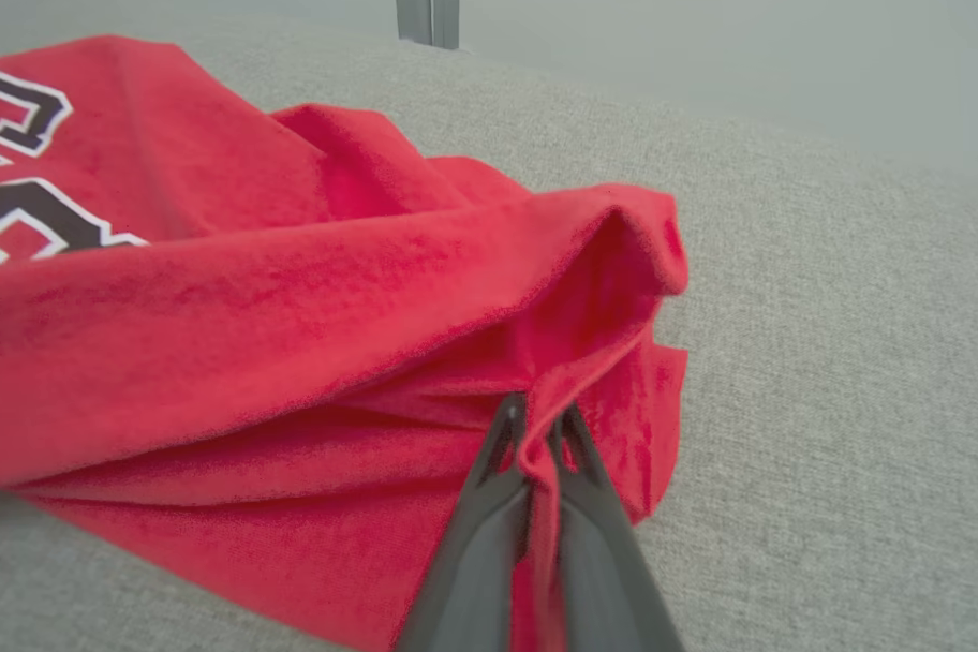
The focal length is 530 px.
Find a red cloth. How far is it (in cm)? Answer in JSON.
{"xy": [281, 302], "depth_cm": 11.2}
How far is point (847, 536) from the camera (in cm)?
13.7
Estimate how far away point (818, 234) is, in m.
0.222
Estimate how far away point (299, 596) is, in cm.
11.4
